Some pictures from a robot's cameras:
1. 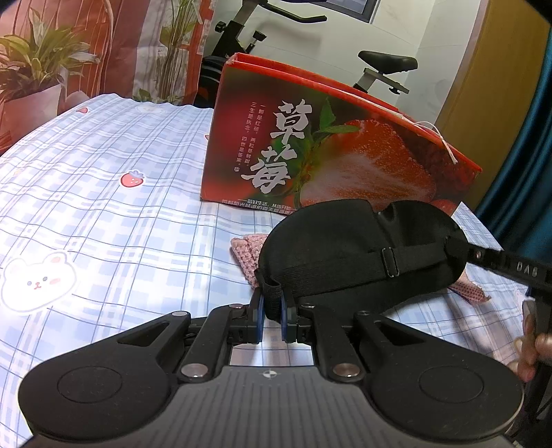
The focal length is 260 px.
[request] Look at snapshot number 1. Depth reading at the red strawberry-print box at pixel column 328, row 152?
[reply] 0.212 meters
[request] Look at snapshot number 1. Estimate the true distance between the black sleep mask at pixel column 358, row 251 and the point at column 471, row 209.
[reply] 0.902 meters
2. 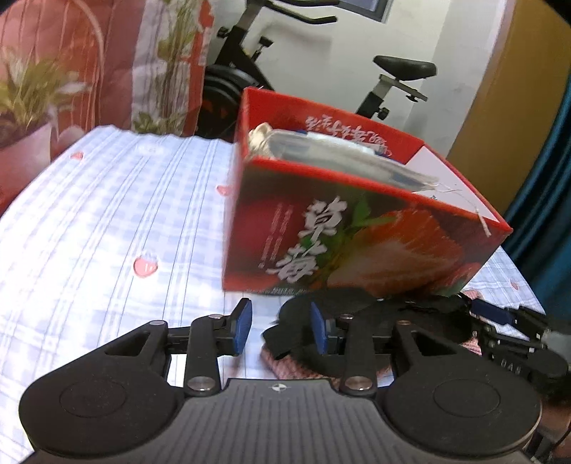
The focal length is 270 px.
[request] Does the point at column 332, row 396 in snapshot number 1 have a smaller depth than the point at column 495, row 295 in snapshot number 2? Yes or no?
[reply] yes
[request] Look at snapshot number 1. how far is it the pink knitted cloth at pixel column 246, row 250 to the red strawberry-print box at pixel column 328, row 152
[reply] 0.109 meters
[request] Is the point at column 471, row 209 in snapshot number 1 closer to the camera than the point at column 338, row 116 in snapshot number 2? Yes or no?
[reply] no
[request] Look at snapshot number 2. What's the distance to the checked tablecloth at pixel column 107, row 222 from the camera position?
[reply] 0.253 meters
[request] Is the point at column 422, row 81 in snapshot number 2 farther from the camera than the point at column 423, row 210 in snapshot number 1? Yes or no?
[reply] yes
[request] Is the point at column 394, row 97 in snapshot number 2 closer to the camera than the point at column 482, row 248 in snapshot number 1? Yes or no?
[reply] no
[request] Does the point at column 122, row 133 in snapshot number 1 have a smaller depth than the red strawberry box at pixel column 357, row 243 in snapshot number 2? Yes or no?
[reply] no
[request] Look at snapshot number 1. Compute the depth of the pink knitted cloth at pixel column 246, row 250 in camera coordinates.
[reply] 0.189 meters
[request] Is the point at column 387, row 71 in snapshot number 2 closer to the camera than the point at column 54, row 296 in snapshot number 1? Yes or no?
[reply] no
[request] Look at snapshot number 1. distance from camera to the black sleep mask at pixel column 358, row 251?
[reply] 0.180 meters
